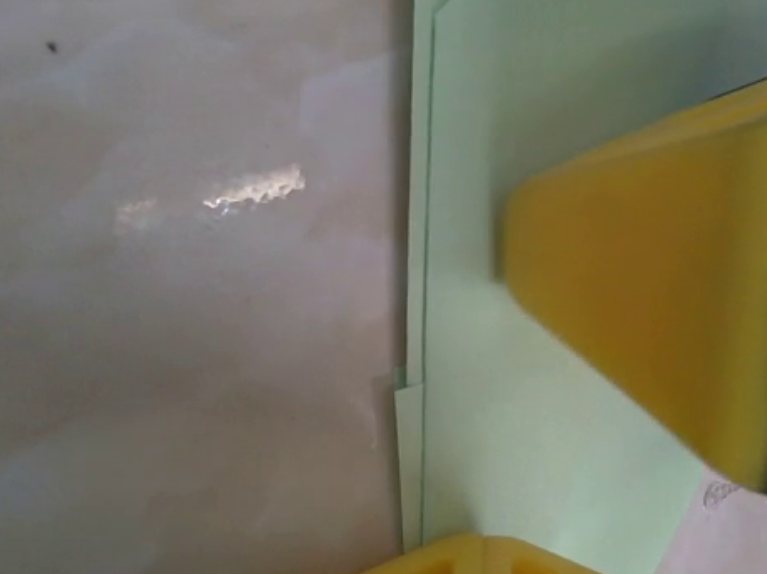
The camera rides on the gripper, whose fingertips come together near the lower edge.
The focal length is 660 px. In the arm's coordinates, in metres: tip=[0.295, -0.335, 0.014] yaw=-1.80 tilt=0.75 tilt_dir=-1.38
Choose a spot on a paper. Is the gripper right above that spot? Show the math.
Paper: at (539, 425)
Spot straight below the gripper: (472, 563)
Error right in the image ≈ 0.012 m
Error up in the image ≈ 0.018 m
Image right, in the arm's axes = (cos(yaw), sin(yaw)) = (cos(-1.80), sin(-1.80)) = (-0.227, -0.974)
Image up, in the arm's axes = (-sin(yaw), cos(yaw)) = (0.974, -0.227)
Move = error right * image right + error up * image up = 0.012 * (-0.227, -0.974) + 0.018 * (0.974, -0.227) = (0.015, -0.016) m
Goal = tip + move = (0.295, -0.335) + (0.015, -0.016) = (0.310, -0.351) m
Length of the move = sqrt(0.015^2 + (-0.016)^2) = 0.022 m
Lined up (within 0.02 m)? 0.022 >= 0.02, so no
